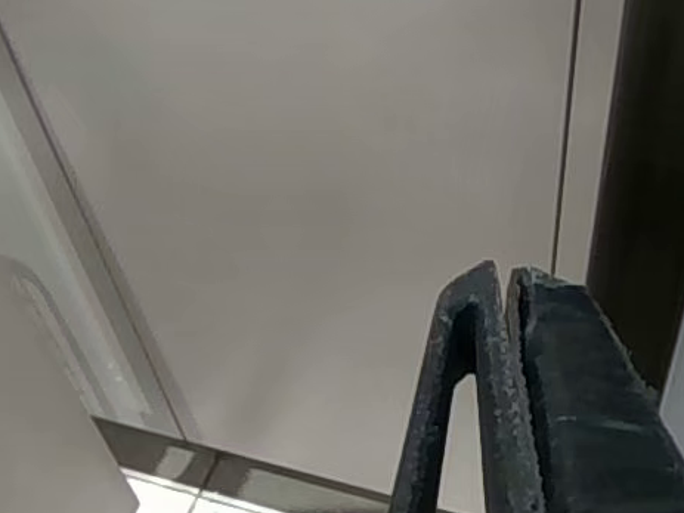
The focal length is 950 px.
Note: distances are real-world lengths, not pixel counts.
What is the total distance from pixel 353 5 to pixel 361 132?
79 mm

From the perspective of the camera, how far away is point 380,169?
0.538 meters

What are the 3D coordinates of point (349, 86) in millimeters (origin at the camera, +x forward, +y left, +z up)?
(500, -5, 87)

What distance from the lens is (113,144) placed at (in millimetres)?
597

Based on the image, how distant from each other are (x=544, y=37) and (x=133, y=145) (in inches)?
10.47

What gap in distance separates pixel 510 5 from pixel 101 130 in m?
0.272

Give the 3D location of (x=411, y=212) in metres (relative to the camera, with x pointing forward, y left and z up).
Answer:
(0.557, -0.042, 0.025)

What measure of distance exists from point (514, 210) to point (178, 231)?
0.765 ft

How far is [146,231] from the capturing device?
0.654 meters

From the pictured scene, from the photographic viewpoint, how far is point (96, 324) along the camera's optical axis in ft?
2.544

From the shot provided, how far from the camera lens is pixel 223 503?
92.3cm

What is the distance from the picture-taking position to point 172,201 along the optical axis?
622 millimetres

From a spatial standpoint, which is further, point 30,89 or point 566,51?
point 30,89

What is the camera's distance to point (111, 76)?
1.814 feet

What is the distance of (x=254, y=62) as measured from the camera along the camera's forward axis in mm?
510

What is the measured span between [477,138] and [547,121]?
0.039 meters

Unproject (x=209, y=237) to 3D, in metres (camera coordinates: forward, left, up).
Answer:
(0.638, 0.085, 0.011)

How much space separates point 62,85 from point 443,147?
0.736 ft

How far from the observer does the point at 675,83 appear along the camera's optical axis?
359 millimetres
